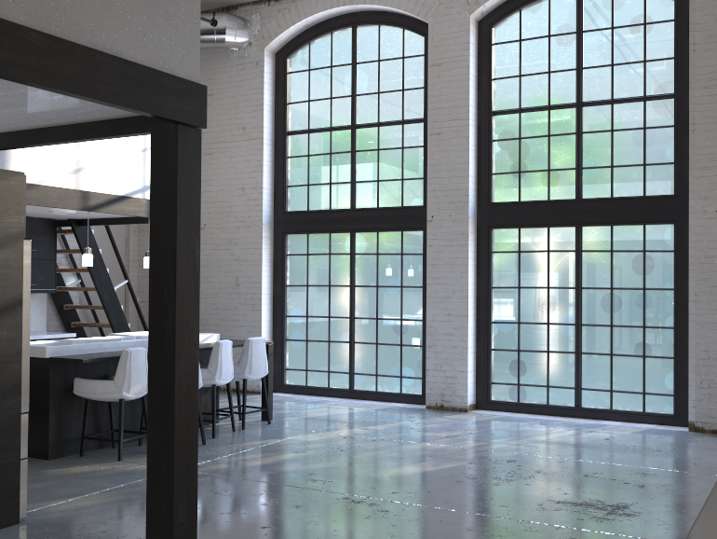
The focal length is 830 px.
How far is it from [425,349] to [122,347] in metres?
4.04

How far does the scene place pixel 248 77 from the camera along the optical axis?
453 inches

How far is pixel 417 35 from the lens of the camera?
10590 mm

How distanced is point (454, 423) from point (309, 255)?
11.4 ft

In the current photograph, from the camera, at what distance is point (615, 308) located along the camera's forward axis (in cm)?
930

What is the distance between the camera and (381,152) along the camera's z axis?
35.5ft

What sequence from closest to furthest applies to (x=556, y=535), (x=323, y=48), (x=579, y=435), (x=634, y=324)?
(x=556, y=535), (x=579, y=435), (x=634, y=324), (x=323, y=48)

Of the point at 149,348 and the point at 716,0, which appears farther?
the point at 716,0

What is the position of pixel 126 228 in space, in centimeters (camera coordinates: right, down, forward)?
(-346, -60, 1237)

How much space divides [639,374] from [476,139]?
336 cm

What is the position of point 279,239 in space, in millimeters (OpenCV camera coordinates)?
(-1094, -421, 11510)

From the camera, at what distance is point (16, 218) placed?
5.15m

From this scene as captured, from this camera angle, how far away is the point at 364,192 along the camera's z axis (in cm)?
1093

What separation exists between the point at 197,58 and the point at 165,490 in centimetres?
192

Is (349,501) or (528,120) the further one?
(528,120)

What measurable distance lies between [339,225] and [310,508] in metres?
5.92

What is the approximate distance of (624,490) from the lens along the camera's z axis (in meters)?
6.08

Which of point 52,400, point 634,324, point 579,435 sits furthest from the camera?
point 634,324

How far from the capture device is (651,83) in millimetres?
9157

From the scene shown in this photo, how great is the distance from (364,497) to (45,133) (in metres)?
3.26

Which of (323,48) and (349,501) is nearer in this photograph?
(349,501)

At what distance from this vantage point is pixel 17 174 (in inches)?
203

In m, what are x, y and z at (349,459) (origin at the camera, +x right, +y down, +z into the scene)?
(-0.08, 1.63, 7.11)
